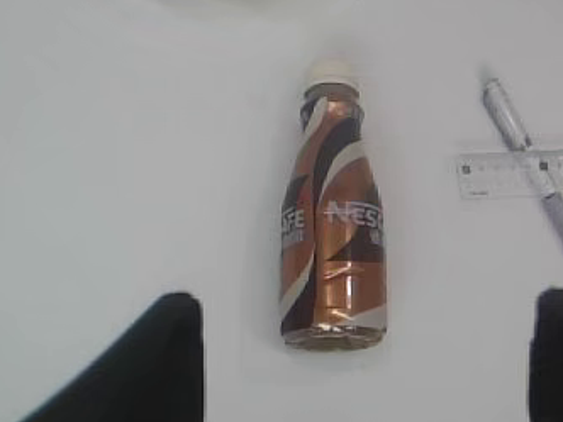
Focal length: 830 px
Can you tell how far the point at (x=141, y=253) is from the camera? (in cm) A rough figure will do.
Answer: 48
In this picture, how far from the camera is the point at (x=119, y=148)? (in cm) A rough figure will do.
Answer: 50
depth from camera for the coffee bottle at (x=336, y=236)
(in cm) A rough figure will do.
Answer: 44
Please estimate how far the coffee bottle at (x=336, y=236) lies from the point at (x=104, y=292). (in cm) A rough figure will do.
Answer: 13
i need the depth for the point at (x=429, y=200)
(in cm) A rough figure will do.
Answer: 50
